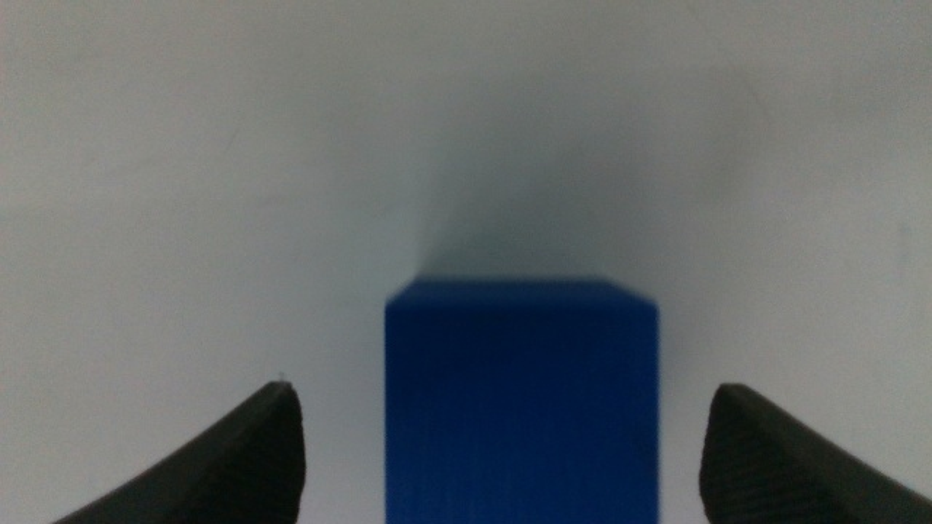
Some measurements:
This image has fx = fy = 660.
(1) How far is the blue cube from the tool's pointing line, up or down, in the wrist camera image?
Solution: Up 0.4 inches.
